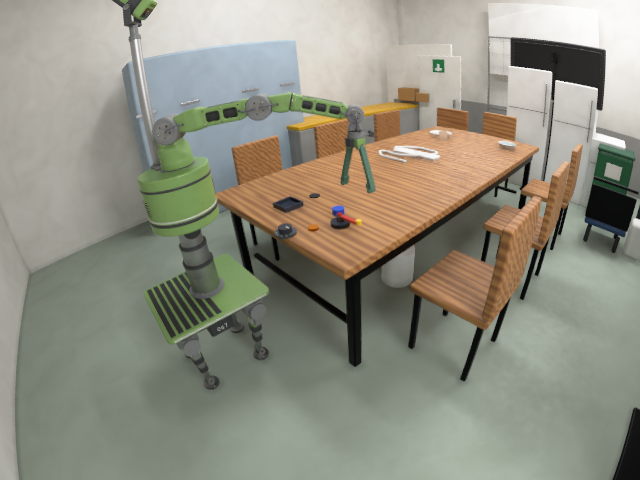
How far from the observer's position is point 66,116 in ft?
9.05

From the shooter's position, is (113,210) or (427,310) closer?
(427,310)

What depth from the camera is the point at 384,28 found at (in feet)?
17.46

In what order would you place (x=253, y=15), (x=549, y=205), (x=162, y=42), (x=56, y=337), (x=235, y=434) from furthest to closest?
(x=253, y=15)
(x=162, y=42)
(x=56, y=337)
(x=549, y=205)
(x=235, y=434)

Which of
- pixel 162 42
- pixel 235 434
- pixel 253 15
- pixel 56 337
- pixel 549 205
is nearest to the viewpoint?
pixel 235 434

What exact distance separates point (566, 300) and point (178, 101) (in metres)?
3.99

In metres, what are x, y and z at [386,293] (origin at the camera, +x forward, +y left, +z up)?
(2.315, -0.480, -0.386)

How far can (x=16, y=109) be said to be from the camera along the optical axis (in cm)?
230.3

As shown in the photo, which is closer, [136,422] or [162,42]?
[136,422]

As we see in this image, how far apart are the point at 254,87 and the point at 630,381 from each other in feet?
14.48

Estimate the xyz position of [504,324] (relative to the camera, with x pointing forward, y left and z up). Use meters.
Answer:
(1.887, -1.220, -0.559)

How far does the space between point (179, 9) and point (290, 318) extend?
12.610ft

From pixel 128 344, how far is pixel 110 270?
49.76 inches

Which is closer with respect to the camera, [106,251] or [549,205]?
[549,205]

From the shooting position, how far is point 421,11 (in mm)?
4980

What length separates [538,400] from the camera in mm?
1353

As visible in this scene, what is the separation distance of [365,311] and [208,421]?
122.7cm

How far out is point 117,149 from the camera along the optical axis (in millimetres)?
3323

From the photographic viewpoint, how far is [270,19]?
393.6cm

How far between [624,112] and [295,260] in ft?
16.82

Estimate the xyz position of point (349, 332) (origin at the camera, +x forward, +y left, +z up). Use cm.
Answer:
(164.9, -15.3, -47.9)

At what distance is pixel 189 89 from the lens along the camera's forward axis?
3042 mm

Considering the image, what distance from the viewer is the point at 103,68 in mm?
2840
